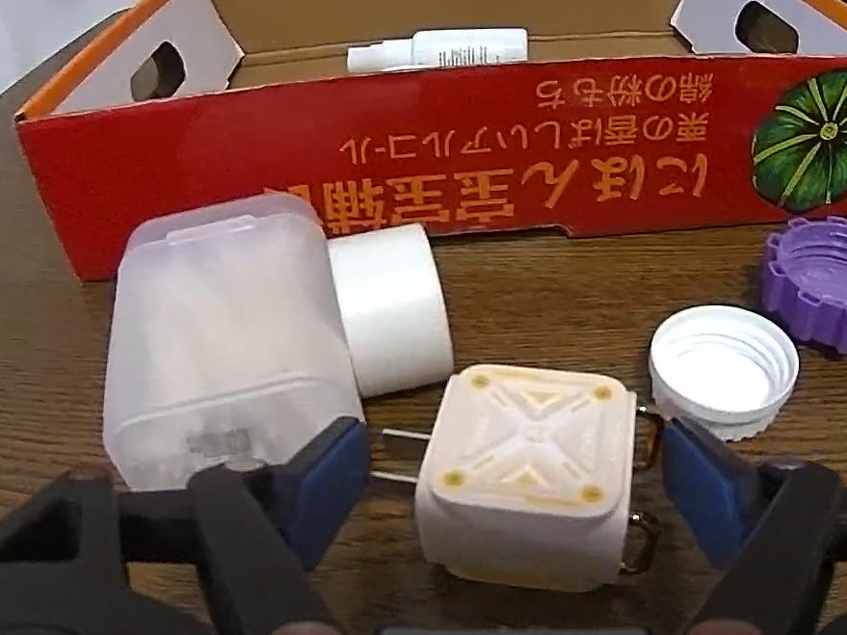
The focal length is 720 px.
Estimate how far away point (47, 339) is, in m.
0.220
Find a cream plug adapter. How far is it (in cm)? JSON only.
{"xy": [528, 469], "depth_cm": 14.1}
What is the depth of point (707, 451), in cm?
11.8
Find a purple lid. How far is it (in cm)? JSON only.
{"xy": [841, 286], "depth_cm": 21.0}
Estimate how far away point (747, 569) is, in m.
0.072
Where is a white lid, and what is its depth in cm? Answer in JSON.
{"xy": [721, 373], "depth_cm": 18.4}
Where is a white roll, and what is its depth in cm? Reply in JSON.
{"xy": [387, 310], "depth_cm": 17.5}
